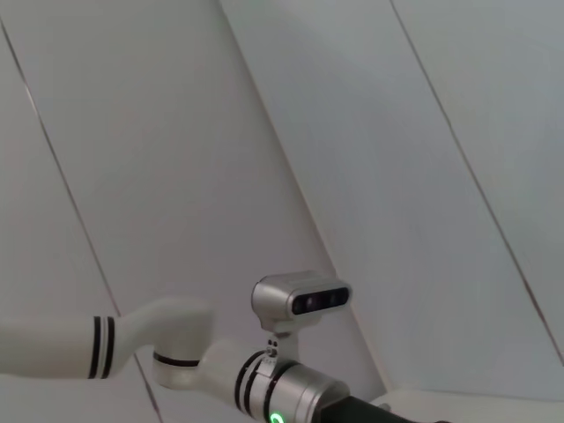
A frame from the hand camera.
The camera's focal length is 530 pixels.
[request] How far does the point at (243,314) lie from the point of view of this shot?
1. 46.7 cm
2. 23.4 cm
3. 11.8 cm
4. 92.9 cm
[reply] 4. 92.9 cm
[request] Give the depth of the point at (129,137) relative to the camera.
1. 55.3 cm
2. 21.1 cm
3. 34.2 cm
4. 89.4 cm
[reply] 4. 89.4 cm
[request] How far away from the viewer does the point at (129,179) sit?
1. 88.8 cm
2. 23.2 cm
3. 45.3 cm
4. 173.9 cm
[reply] 1. 88.8 cm
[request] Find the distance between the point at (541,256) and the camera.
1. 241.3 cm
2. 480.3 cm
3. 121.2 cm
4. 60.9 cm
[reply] 4. 60.9 cm
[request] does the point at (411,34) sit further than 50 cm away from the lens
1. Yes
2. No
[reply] 1. Yes
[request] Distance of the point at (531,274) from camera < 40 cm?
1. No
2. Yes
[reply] 1. No
